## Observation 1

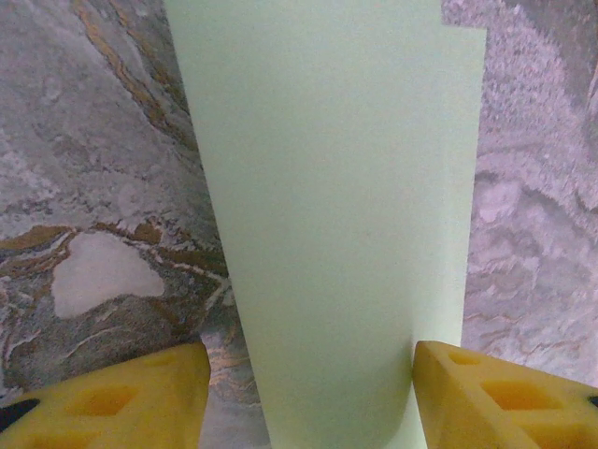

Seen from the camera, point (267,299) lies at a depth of 9 centimeters.
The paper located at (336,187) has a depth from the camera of 8 centimeters.
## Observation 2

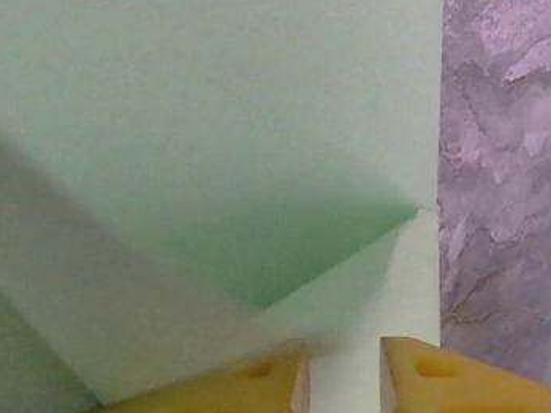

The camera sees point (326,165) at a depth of 8 centimeters.
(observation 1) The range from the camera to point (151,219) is 8 centimeters.
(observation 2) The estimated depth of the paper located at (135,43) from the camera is 6 centimeters.
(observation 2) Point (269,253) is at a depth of 8 centimeters.
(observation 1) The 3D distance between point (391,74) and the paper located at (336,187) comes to 3 centimeters.
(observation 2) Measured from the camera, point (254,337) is 9 centimeters away.
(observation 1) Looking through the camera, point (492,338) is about 16 centimeters away.
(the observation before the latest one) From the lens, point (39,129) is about 7 centimeters away.
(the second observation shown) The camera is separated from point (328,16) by 7 centimeters.
